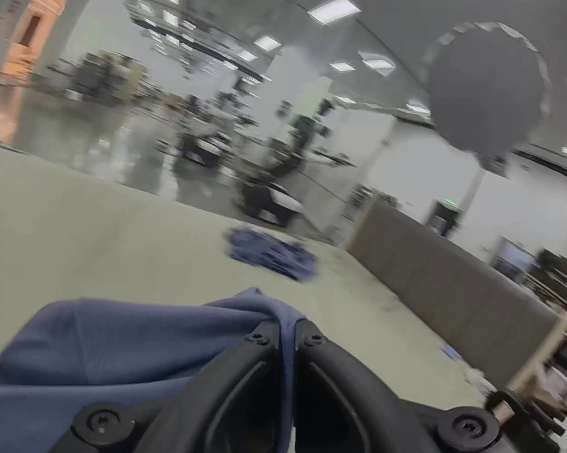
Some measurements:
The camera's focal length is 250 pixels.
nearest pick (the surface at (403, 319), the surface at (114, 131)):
surface at (403, 319)
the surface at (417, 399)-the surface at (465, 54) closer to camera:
surface at (417, 399)
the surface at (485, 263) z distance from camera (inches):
31.0
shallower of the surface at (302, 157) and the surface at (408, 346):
surface at (408, 346)
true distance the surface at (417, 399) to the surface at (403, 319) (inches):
16.9
